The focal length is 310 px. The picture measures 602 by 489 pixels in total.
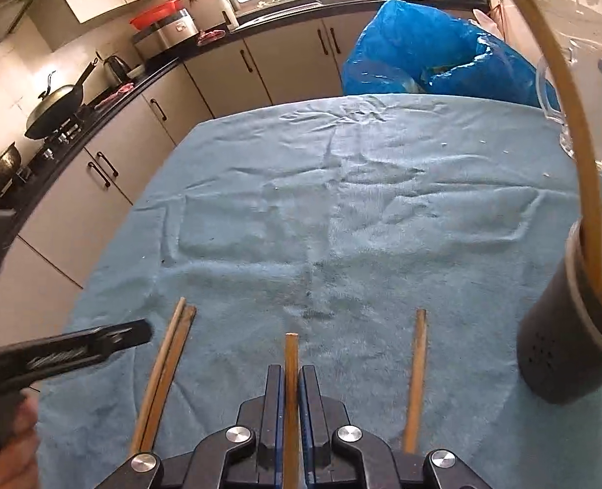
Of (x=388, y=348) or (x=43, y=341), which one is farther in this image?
(x=388, y=348)

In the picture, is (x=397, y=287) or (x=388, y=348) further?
(x=397, y=287)

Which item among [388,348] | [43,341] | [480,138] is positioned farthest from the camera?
[480,138]

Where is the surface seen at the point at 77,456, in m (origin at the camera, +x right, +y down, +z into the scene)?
(-0.215, 0.191, 0.175)

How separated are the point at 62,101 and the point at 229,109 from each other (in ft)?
2.889

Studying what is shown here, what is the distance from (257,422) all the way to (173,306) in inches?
8.31

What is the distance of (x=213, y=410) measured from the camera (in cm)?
18.7

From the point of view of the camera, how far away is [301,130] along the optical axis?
1.299 ft

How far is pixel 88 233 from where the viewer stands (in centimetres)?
87.4

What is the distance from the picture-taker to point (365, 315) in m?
0.206

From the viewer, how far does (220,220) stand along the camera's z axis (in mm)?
318

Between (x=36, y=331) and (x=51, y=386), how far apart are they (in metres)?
0.675

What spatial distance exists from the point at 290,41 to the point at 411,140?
1159 mm

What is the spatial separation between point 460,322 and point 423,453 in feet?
0.297

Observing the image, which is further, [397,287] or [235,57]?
[235,57]

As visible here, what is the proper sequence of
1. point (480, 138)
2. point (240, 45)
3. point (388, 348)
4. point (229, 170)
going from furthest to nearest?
1. point (240, 45)
2. point (229, 170)
3. point (480, 138)
4. point (388, 348)

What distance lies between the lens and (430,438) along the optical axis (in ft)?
0.464

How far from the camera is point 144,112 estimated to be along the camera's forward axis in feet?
3.602

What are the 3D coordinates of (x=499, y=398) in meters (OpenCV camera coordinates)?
(0.128, 0.090, 0.142)

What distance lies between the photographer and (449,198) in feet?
0.836

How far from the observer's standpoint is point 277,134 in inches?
16.04

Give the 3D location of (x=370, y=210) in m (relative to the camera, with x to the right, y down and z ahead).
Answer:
(0.063, -0.032, 0.269)

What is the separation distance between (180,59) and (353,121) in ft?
4.495
